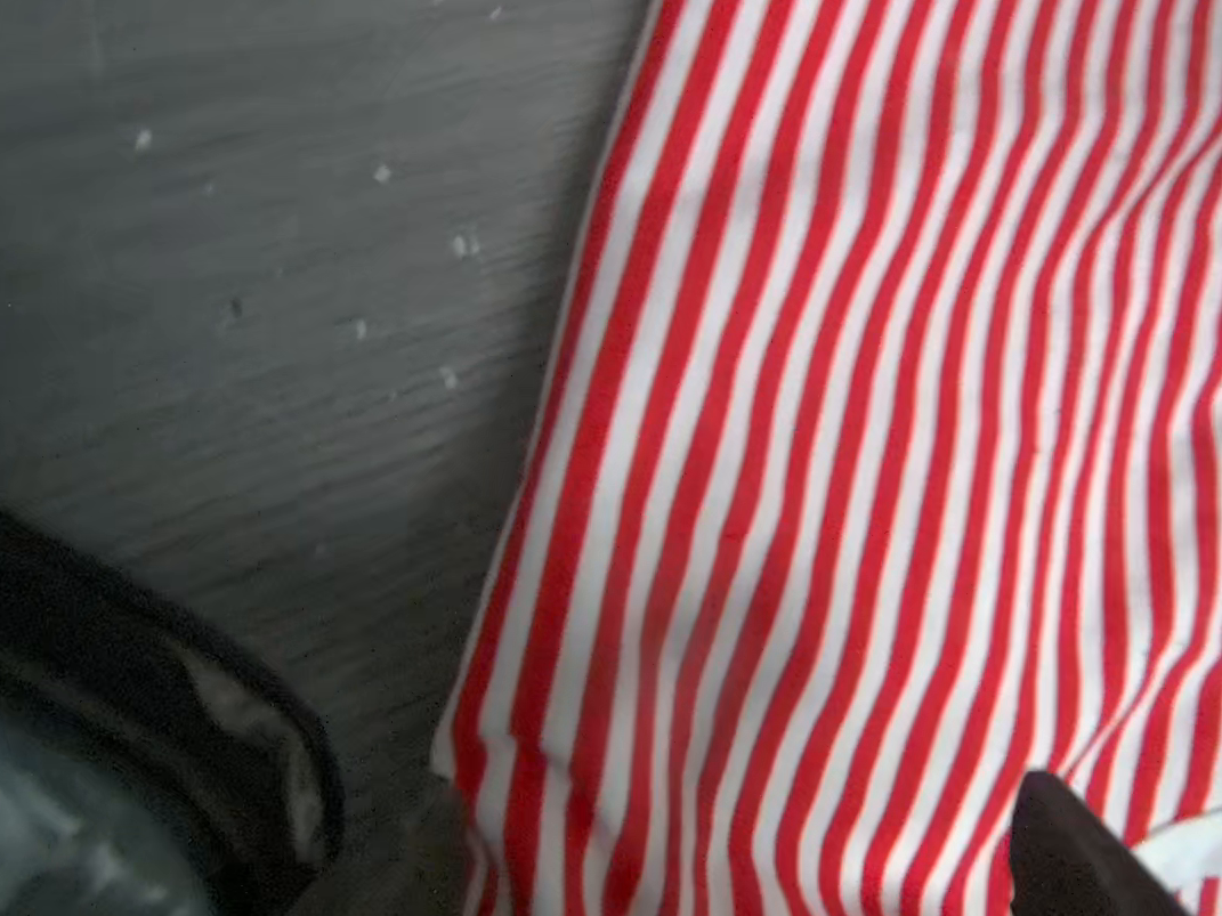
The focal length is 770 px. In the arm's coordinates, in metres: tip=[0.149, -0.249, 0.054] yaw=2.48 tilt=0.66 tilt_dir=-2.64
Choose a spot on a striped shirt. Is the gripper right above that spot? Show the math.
Striped shirt: at (1085, 394)
Going straight down, the gripper lands at: (637, 727)
Offset right in the picture ≈ 0.096 m
Offset up in the picture ≈ 0.058 m
Picture right, in the arm's axes = (cos(yaw), sin(yaw)) = (cos(2.48), sin(2.48)) = (-0.789, 0.614)
Picture up, in the arm's axes = (-sin(yaw), cos(yaw)) = (-0.614, -0.789)
Move = offset right × picture right + offset up × picture up = 0.096 × (-0.789, 0.614) + 0.058 × (-0.614, -0.789) = (-0.111, 0.013) m
New position = tip + move = (0.149, -0.249) + (-0.111, 0.013) = (0.038, -0.236) m
Length of the move = √((-0.111)² + 0.013²) = 0.112 m
Lined up (within 0.02 m)? 0.112 ≥ 0.02, so no
